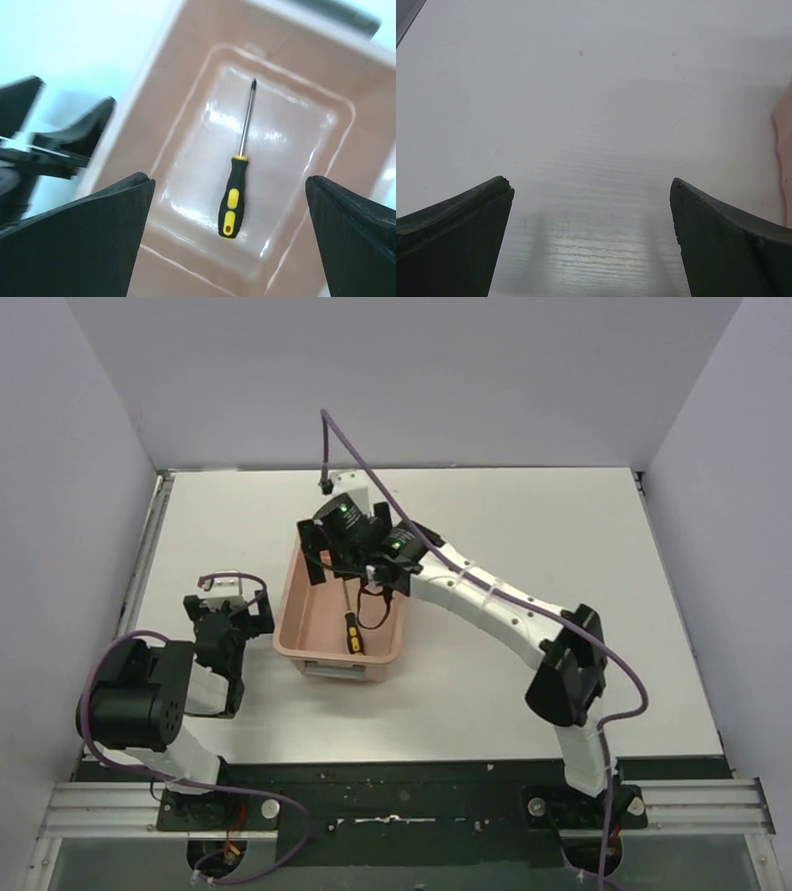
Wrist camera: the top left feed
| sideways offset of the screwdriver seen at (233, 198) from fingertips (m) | right 0.002 |
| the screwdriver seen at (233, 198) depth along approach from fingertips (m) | 0.078 |
